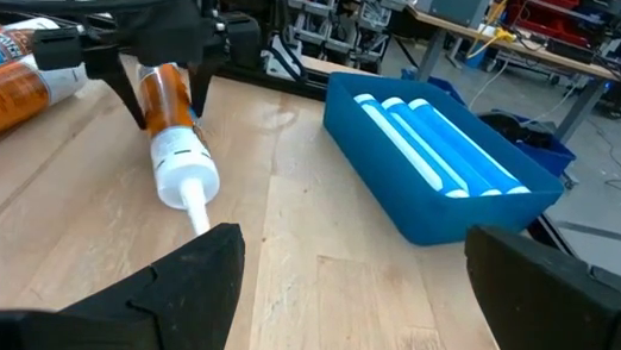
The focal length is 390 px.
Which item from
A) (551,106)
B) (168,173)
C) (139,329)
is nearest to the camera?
(139,329)

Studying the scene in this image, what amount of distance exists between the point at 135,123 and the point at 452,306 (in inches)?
13.98

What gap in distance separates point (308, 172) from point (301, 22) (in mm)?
1801

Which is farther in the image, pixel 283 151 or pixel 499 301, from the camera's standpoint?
pixel 283 151

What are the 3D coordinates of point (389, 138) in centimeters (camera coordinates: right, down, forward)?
(7.8, -3.6, 38.0)

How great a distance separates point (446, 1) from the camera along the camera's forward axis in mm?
1851

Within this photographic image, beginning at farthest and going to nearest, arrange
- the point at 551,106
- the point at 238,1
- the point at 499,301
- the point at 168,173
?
the point at 551,106
the point at 238,1
the point at 168,173
the point at 499,301

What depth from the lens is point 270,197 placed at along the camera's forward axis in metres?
0.37

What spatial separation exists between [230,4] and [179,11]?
0.22 metres

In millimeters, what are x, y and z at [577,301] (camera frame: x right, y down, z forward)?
(45, 21, 64)

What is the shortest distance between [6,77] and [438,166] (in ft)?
1.33

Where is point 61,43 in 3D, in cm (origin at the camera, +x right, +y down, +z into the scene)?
(-19.0, -10.0, 29.4)

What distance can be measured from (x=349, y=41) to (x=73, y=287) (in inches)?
81.17

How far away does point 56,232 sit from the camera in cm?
27.7

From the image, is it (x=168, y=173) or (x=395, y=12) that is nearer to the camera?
(x=168, y=173)

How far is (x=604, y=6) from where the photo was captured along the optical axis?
3.21 metres

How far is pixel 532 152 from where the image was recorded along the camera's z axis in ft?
7.57

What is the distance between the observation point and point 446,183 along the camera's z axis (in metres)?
0.38

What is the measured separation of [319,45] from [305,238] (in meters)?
1.92

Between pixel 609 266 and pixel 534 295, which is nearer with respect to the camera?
pixel 534 295

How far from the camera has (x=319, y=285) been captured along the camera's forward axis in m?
0.30

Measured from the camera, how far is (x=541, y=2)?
327.9cm

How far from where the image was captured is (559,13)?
325.7cm
